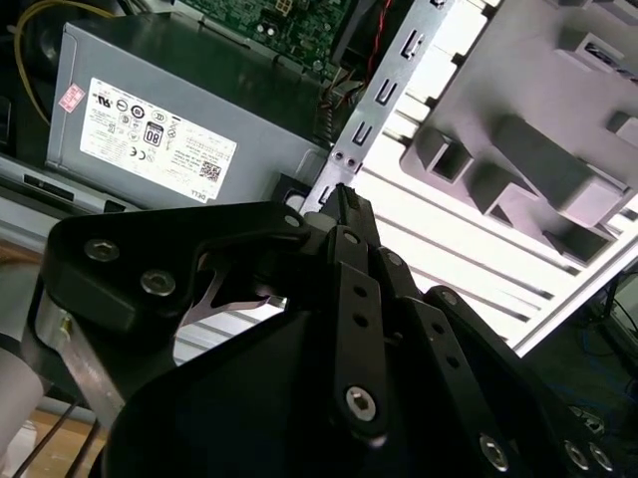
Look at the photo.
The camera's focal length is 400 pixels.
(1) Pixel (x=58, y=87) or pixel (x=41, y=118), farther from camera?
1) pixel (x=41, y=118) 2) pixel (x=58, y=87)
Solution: 1
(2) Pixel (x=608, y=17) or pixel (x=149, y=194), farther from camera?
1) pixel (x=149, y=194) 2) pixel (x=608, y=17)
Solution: 2
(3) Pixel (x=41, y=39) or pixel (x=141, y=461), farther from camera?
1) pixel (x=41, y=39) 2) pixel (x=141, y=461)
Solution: 1
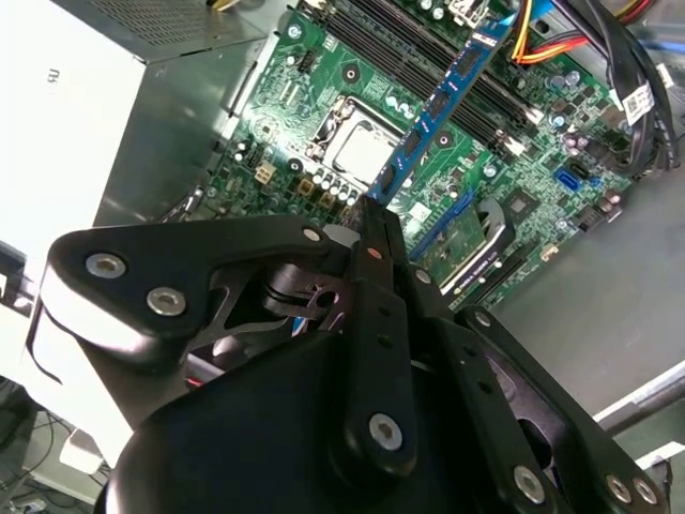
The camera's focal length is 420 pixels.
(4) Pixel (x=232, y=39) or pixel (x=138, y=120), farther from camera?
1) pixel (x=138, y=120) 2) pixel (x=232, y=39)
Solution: 2
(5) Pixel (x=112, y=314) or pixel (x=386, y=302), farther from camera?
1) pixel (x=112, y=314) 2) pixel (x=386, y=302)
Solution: 2
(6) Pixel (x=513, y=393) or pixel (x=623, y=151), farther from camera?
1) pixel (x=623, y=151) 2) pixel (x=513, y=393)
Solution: 1
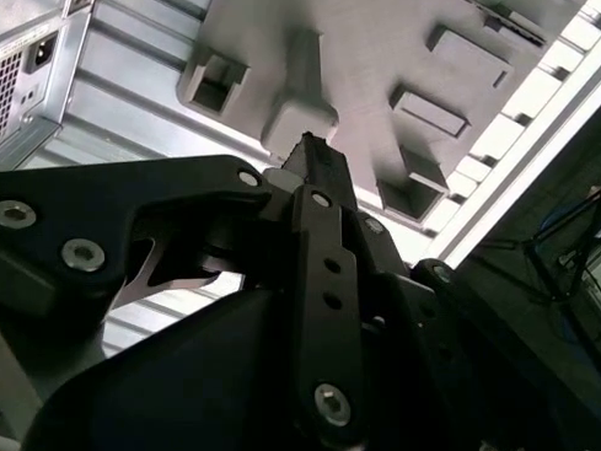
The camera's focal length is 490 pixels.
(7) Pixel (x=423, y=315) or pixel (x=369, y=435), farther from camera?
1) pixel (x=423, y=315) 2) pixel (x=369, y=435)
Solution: 1
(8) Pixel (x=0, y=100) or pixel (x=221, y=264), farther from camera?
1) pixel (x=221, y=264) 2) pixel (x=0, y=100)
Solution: 2
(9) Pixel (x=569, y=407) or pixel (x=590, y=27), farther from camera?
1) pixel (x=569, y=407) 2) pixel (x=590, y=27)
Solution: 2
